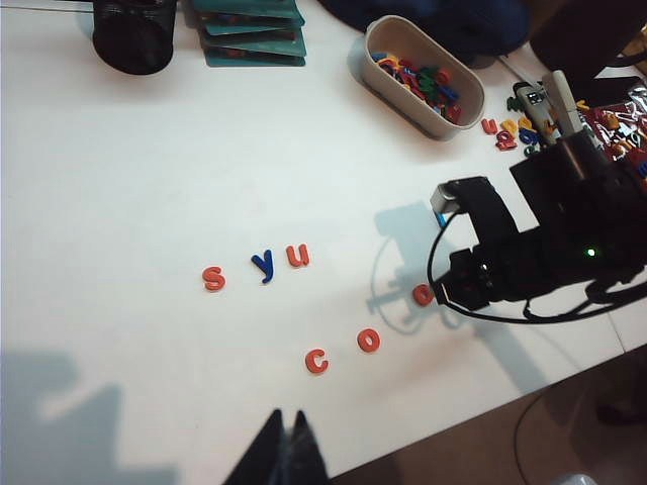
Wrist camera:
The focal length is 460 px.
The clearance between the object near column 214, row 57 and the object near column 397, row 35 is 7.1 centimetres.
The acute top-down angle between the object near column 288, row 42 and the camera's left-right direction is 15°.
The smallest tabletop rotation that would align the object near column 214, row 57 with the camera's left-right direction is 17°.
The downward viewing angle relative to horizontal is 61°.
